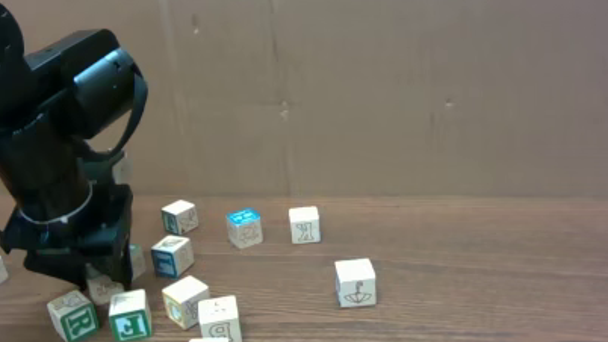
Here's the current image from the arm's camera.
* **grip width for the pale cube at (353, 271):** 3.2 centimetres
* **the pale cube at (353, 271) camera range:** 41.1 centimetres
